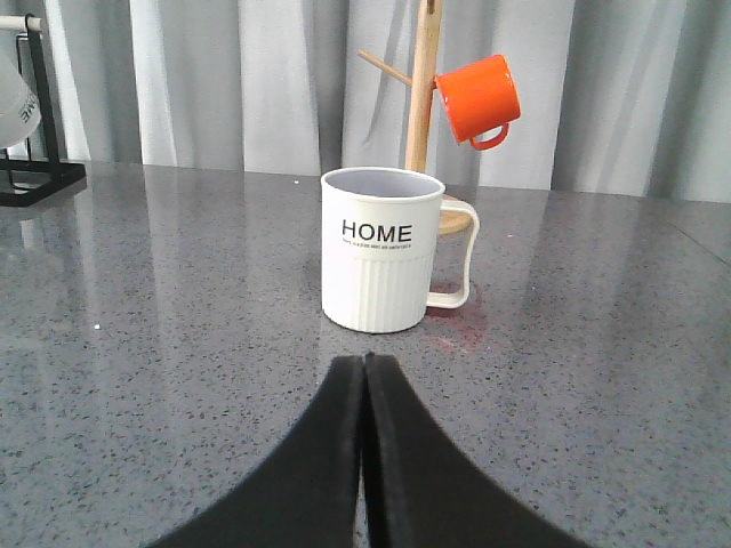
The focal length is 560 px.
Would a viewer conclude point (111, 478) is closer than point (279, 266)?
Yes

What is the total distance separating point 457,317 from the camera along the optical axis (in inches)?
16.16

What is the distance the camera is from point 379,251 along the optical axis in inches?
13.90

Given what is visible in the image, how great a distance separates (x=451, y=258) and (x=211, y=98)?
43.4 centimetres

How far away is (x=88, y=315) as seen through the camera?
0.39m

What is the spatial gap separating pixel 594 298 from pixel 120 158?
2.142ft

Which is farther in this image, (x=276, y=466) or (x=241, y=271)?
(x=241, y=271)

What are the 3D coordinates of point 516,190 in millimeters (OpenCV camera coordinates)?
(205, -94, 746)

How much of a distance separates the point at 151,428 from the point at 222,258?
22.0 centimetres

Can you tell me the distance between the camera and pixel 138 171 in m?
0.72

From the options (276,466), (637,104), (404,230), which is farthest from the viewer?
(637,104)

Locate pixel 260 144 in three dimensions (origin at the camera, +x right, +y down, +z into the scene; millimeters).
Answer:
(-136, -157, 758)

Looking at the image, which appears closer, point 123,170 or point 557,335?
point 557,335

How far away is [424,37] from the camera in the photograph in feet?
1.79

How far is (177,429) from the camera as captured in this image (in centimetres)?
28.8

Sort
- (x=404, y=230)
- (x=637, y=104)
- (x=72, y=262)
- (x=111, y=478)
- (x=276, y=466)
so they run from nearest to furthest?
(x=276, y=466) < (x=111, y=478) < (x=404, y=230) < (x=72, y=262) < (x=637, y=104)

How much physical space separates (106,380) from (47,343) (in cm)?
6.3

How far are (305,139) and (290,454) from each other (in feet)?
2.29

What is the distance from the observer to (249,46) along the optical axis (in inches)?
27.87

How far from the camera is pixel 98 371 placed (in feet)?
1.08

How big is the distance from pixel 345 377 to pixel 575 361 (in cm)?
30.3

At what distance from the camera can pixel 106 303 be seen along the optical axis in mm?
405

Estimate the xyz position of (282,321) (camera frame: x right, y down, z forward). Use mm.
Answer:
(-55, 42, 394)
